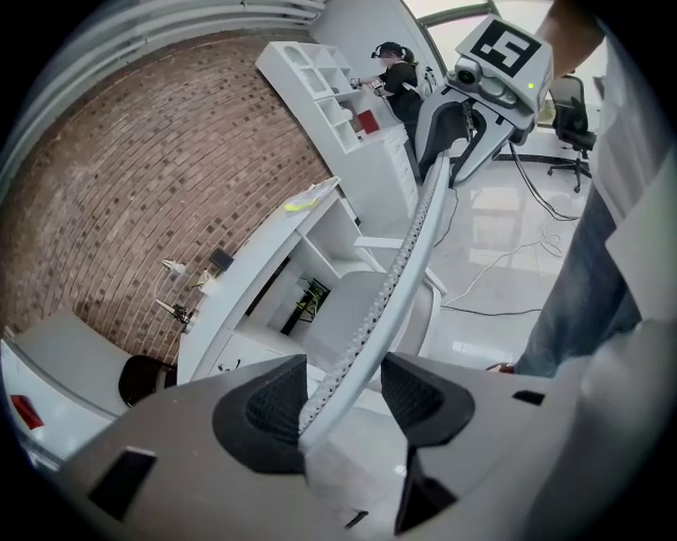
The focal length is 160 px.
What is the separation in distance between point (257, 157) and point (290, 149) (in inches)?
12.39

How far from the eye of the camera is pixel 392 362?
0.309 feet

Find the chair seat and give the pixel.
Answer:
(360, 308)

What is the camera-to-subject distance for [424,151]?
0.464 ft

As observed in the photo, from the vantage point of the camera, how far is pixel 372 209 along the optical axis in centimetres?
156.1

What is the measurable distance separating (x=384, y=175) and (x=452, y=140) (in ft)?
4.029

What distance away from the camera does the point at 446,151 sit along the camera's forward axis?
0.491 ft

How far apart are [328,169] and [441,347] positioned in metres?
1.727

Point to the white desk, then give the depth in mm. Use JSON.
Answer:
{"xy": [264, 264], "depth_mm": 586}

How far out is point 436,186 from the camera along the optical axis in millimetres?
131

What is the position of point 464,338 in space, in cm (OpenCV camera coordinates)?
(62.6, 34.4, 65.6)

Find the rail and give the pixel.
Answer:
(414,244)

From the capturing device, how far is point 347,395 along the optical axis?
0.078 meters

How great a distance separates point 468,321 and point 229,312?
1105mm

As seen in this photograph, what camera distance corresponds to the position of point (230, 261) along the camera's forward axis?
2.748ft

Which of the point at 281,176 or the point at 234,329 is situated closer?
the point at 234,329

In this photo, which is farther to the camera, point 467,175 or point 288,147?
point 288,147

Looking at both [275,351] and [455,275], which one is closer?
[275,351]

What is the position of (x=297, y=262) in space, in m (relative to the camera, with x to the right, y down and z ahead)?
(-0.322, -0.064, 1.149)

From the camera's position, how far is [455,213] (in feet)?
3.804
